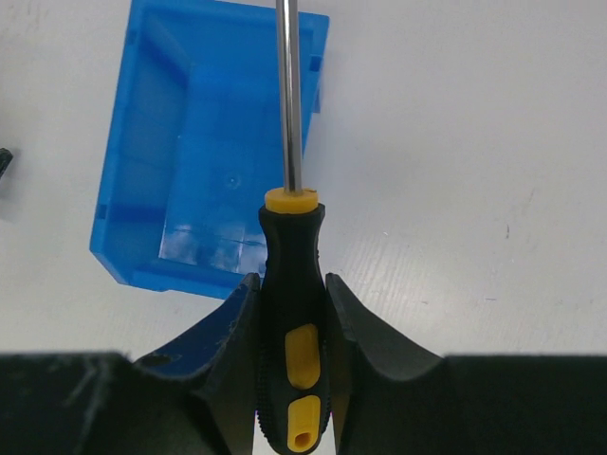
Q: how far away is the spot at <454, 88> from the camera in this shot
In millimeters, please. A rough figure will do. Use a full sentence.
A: The spot at <454, 88> is at a depth of 403 mm.
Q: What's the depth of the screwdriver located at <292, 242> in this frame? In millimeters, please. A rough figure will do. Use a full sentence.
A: Seen from the camera, the screwdriver located at <292, 242> lies at a depth of 119 mm.
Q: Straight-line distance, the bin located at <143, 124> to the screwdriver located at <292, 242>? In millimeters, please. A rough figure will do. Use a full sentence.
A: The Euclidean distance from the bin located at <143, 124> to the screwdriver located at <292, 242> measures 273 mm.
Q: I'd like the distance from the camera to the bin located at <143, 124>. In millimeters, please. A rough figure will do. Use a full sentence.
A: The bin located at <143, 124> appears at a camera distance of 341 mm.
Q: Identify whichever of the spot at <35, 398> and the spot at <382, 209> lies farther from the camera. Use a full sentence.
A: Of the spot at <35, 398> and the spot at <382, 209>, the one with the larger depth is the spot at <382, 209>.
